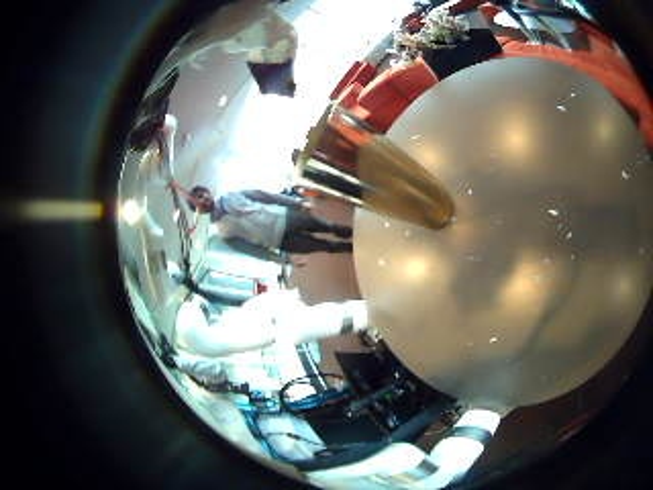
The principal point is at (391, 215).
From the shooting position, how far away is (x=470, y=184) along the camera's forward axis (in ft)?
0.953

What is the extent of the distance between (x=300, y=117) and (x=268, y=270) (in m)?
4.585

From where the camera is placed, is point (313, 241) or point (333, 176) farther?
point (313, 241)

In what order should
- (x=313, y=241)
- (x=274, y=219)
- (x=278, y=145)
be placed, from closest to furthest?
(x=274, y=219)
(x=313, y=241)
(x=278, y=145)

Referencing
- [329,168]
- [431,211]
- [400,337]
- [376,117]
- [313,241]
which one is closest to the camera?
[329,168]

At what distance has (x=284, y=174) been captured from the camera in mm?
4230

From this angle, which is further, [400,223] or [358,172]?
[400,223]

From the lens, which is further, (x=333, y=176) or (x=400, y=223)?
(x=400, y=223)

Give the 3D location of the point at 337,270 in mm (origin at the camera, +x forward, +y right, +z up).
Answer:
(1977, -750, -753)

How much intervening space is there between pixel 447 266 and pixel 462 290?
55 mm

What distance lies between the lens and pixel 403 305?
33.2 cm

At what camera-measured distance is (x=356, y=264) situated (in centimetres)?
49.1

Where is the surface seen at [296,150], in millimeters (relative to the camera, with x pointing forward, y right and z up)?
(4003, -2922, 2021)

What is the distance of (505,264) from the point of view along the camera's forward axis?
21.4 centimetres

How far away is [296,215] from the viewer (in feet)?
3.458

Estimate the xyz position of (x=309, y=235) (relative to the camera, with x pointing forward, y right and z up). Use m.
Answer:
(1.145, -0.673, -0.161)

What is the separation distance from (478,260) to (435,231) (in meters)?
0.107

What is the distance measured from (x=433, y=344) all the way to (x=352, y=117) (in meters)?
0.406

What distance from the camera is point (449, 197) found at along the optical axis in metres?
0.295

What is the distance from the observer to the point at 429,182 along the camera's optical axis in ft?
0.758

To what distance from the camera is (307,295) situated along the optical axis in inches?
102.33

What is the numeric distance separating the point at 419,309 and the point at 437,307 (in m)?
0.046

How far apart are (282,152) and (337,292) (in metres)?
4.579
